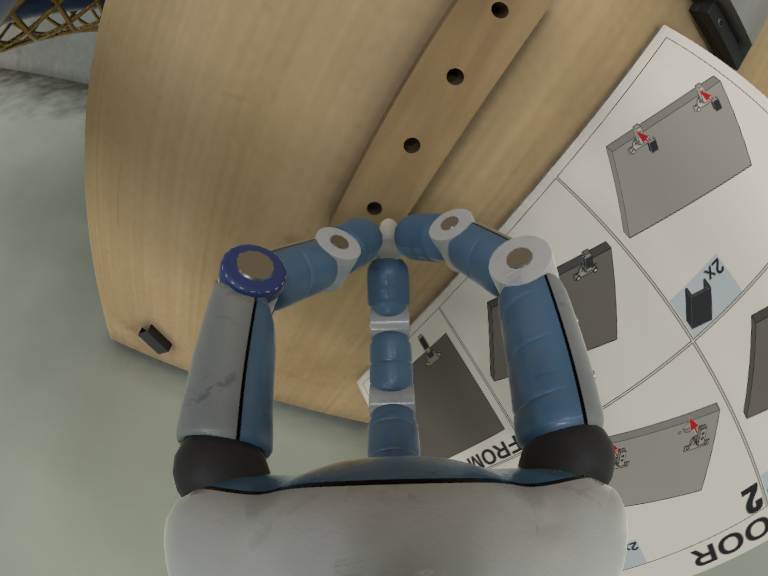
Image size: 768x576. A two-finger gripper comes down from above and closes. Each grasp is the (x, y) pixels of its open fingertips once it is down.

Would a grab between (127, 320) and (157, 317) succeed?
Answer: No

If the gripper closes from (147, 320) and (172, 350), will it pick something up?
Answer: Yes

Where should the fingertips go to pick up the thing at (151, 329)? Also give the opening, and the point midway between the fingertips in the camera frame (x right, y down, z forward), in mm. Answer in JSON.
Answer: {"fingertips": [[140, 319], [172, 352]], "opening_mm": 57, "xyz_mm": [-254, 54, 302]}

